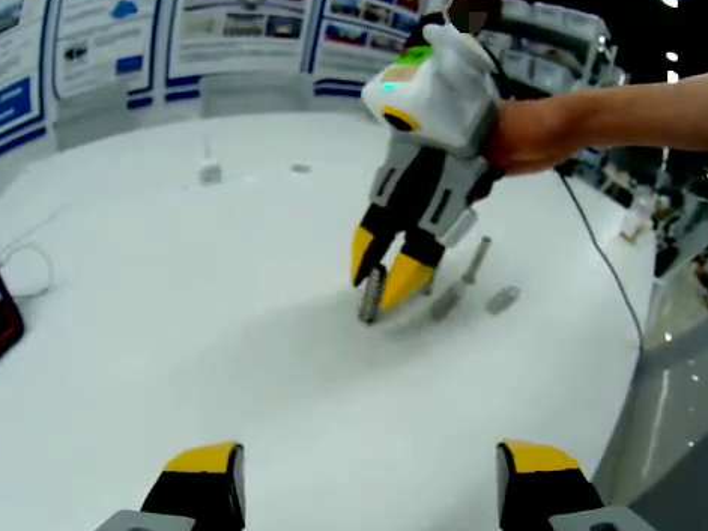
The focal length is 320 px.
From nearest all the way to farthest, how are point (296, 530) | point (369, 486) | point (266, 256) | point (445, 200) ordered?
point (296, 530) < point (369, 486) < point (445, 200) < point (266, 256)

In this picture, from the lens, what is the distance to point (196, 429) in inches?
6.60

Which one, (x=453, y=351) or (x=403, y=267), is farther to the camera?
(x=453, y=351)

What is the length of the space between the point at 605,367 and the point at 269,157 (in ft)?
2.123

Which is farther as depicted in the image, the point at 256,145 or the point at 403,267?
the point at 256,145

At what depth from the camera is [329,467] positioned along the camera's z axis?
166mm

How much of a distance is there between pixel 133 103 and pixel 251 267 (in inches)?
77.09

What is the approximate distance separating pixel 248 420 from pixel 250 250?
194 mm

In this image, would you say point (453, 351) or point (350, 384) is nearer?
point (350, 384)

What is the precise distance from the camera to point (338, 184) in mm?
520

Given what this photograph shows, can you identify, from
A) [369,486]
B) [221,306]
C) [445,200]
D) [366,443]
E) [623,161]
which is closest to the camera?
[369,486]

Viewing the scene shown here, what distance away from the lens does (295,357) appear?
9.12 inches

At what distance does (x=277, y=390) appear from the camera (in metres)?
0.206

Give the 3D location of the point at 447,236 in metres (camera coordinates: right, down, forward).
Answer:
(0.062, -0.020, 0.208)

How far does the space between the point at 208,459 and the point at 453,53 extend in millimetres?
209

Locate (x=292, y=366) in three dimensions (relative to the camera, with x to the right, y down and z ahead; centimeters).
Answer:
(-4.6, 7.4, 22.4)

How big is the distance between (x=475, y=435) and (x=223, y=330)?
8.34 inches

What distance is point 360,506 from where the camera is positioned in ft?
0.482

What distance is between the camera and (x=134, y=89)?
54.15 inches

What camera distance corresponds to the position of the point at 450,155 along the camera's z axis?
204mm

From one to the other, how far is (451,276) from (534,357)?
0.436 feet

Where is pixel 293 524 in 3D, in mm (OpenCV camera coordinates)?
(-36, 142, 132)

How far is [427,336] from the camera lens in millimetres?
272
